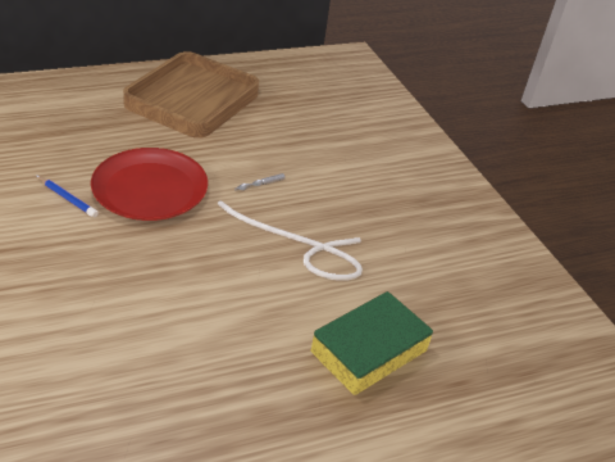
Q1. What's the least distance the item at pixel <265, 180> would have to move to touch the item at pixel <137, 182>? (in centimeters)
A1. approximately 4 centimeters

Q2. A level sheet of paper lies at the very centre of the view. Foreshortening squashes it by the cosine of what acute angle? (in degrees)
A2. approximately 50°

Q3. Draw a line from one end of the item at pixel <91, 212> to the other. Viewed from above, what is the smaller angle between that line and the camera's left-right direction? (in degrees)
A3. approximately 36°

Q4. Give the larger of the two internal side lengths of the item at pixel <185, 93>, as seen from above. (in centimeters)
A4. approximately 15 centimeters

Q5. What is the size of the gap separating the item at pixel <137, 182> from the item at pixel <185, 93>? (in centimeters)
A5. approximately 6 centimeters

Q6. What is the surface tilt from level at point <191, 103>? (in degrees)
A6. approximately 0°

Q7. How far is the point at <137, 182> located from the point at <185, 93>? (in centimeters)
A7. approximately 23 centimeters

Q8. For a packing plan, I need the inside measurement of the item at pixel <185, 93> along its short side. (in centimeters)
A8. approximately 14 centimeters

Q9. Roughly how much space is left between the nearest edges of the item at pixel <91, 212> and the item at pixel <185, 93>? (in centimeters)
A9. approximately 20 centimeters

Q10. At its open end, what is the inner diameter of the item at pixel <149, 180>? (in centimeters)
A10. approximately 15 centimeters

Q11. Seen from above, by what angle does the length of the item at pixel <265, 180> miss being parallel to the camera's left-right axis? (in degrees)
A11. approximately 31°

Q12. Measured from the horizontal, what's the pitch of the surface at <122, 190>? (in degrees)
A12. approximately 0°

